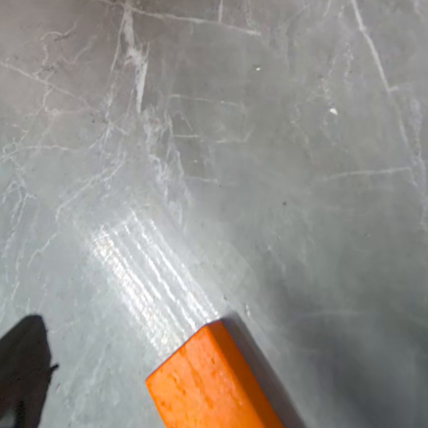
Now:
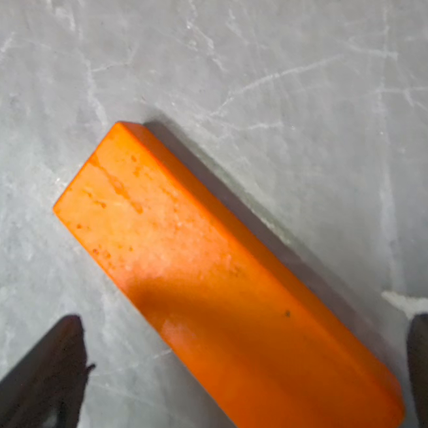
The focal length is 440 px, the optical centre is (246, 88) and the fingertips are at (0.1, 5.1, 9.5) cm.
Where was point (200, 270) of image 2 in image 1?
out of view
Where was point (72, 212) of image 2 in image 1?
[160, 390]
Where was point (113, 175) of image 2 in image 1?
[195, 369]
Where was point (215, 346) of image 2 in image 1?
out of view
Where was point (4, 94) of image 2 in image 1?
[119, 259]
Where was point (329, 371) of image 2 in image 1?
out of view
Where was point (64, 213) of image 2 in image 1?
[153, 388]
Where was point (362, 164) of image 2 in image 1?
[391, 412]
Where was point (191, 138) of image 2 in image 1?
[257, 343]
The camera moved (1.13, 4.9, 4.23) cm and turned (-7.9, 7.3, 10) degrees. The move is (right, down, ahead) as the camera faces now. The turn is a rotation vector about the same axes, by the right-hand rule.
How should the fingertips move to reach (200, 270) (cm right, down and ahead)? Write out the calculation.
In image 1: out of view, so can't triangulate
Depth ≈ 10.3 cm
Right of the camera ≈ -1.1 cm
Down from the camera ≈ 4.0 cm
Offset = (right, down, depth) − fingertips = (-1.1, 4.0, 10.3) − (0.1, 5.1, 9.5) = (-1.2, -1.1, 0.8) cm
Would the fingertips close on that exact spot? maybe
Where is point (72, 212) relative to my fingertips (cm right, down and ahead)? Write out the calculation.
In image 1: (160, 390)
Lens distortion: small, but non-square pixels can throw off triangulation
Depth ≈ 11.2 cm
Right of the camera ≈ -4.4 cm
Down from the camera ≈ 2.9 cm
Offset = (right, down, depth) − fingertips = (-4.4, 2.9, 11.2) − (0.1, 5.1, 9.5) = (-4.5, -2.2, 1.7) cm
Would the fingertips close on that exact spot? no
